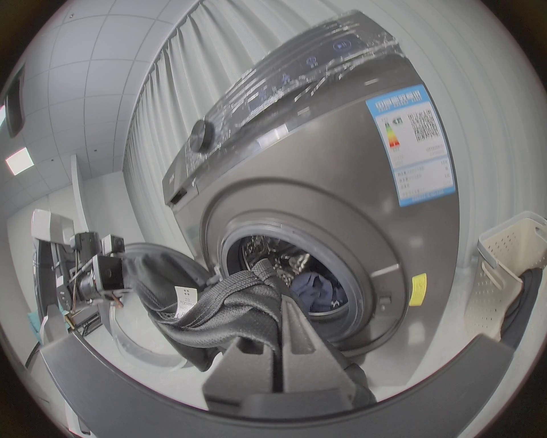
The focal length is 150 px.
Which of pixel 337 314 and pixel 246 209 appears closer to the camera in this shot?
pixel 246 209

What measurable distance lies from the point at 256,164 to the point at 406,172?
0.567 feet

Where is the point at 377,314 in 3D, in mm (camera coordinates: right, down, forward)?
(166, 153, 179)

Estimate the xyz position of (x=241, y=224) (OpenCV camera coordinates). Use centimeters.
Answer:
(-5.8, 0.9, 26.2)

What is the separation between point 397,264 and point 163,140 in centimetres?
185.5

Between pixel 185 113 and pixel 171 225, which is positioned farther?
pixel 171 225

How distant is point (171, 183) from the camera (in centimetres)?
33.7

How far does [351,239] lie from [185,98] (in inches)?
57.10

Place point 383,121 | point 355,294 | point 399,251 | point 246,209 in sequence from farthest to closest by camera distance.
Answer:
1. point 246,209
2. point 355,294
3. point 399,251
4. point 383,121

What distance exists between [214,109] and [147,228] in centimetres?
317.0

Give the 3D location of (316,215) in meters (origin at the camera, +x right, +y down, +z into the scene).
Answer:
(0.054, -0.005, 0.185)

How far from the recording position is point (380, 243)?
149mm

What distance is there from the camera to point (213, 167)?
0.234 m

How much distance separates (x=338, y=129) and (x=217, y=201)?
0.232 meters

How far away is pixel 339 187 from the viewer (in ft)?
0.495

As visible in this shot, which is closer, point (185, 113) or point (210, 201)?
point (210, 201)

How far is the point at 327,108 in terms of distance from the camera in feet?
0.409

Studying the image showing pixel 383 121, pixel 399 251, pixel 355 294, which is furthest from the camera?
pixel 355 294

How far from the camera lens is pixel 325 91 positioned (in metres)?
0.118

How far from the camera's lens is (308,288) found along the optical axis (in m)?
0.418

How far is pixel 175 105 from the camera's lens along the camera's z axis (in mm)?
945

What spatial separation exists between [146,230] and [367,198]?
3575 mm

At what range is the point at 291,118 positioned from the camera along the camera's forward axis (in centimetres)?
14.6
